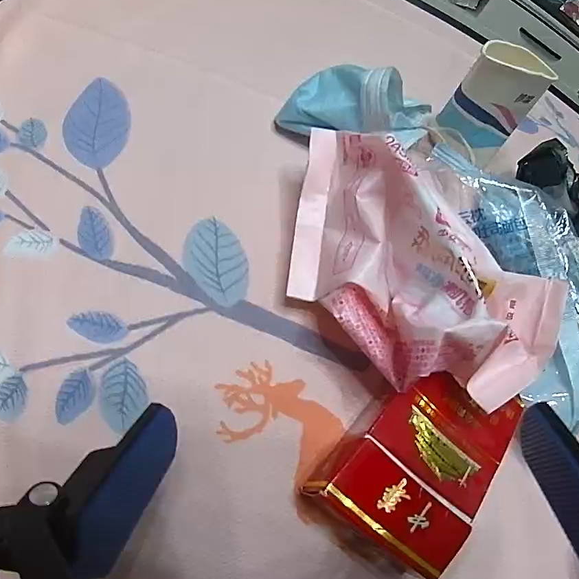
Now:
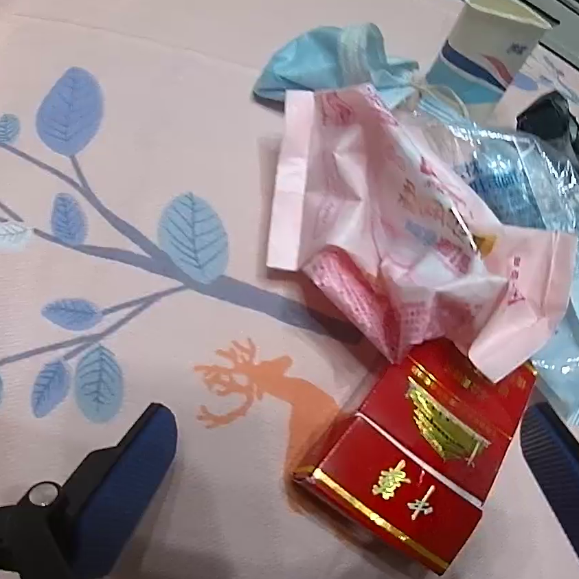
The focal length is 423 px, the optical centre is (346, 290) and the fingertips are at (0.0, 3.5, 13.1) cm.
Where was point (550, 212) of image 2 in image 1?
[545, 259]
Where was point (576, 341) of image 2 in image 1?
[561, 378]
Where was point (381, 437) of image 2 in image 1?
[386, 457]
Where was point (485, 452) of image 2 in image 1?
[475, 475]
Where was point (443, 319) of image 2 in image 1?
[448, 355]
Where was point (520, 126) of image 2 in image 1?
[521, 172]
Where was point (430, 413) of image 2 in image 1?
[429, 438]
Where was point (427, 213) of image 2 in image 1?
[438, 259]
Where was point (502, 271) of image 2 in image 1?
[499, 313]
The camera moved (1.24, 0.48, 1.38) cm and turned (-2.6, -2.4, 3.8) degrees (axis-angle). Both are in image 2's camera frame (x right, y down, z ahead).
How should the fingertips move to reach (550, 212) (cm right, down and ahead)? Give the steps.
Same point in image 1: (545, 259)
Lens distortion: too large to triangulate
Depth ≈ 17.5 cm
Right of the camera ≈ 9.3 cm
Down from the camera ≈ -3.5 cm
Offset = (right, down, depth) - fingertips = (9.3, -3.5, 17.5) - (0.0, 3.5, 13.1) = (9.3, -7.0, 4.4) cm
If I closed now, would that point be between the fingertips? no
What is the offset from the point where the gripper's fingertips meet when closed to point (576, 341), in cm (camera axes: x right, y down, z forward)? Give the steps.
Same point in image 1: (561, 378)
Lens distortion: too large to triangulate
Depth ≈ 15.9 cm
Right of the camera ≈ 9.7 cm
Down from the camera ≈ 2.2 cm
Offset = (right, down, depth) - fingertips = (9.7, 2.2, 15.9) - (0.0, 3.5, 13.1) = (9.7, -1.3, 2.8) cm
If I closed now, would that point be between the fingertips? no
